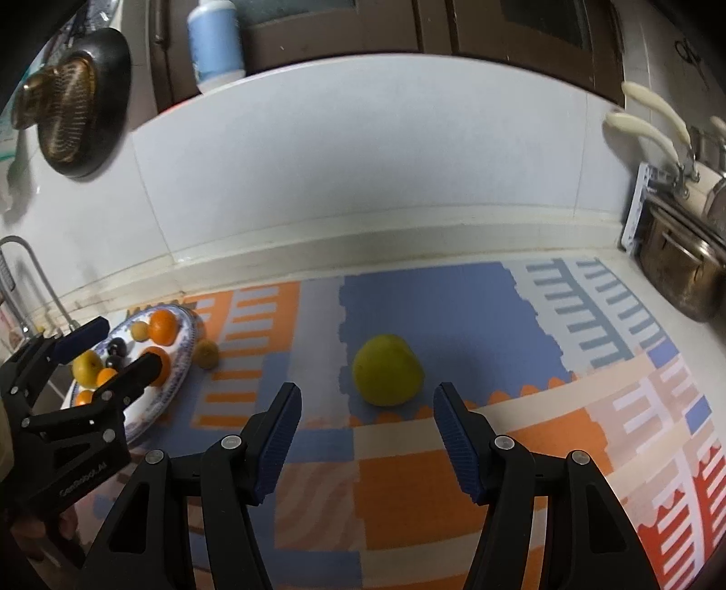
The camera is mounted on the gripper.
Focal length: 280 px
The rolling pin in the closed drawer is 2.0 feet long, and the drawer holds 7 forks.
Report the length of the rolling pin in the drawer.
The rolling pin is 2.0 feet long.
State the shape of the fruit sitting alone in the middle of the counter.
roughly round
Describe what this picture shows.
Black gripper fingers reach over a kitchen counter with a colourful patterned covering, where a yellow-green fruit sits in the middle, a plate of fruit is on the left and metal pots are on the right.
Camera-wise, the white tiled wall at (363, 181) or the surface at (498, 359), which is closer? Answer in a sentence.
Comparing the white tiled wall at (363, 181) and the surface at (498, 359), the smaller distance from the camera belongs to the surface at (498, 359).
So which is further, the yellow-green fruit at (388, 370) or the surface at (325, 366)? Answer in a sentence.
Of the yellow-green fruit at (388, 370) and the surface at (325, 366), the more remote from the camera is the surface at (325, 366).
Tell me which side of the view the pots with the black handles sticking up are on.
They are on the right, but the handles sticking up there are cream-coloured, not black.
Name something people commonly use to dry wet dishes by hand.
a tea towel
